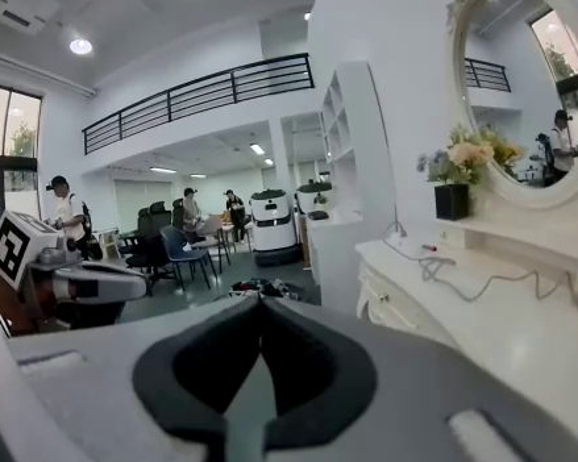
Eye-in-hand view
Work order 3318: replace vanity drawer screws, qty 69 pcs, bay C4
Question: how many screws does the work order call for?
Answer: 69 pcs

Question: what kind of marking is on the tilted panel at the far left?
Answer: It has a black and white square pattern that looks like a fiducial marker.

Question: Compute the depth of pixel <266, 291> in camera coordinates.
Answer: 6.6 ft

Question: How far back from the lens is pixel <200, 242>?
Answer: 9.4 ft

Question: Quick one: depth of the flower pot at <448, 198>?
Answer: 2.1 ft

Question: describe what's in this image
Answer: A wide-angle view from a gripper in a bright white room with a vanity and mirror on the right, and people, chairs and robot-like machines in the background under a railed balcony.

